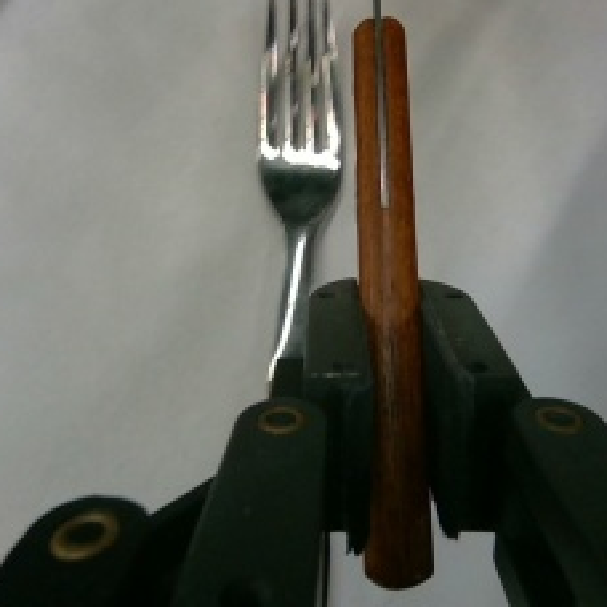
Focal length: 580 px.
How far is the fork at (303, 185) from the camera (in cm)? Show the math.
Real size ≈ 2.1 cm
Edge pixels: (264, 185), (339, 185)
Size in pixels = 339 − 264 = 75 px
Distance from the camera = focal length × real size ÷ size in pixels = 580 × 2.1 ÷ 75 = 16.2 cm
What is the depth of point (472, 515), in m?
0.069
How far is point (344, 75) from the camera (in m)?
0.169
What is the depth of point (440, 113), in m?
0.169
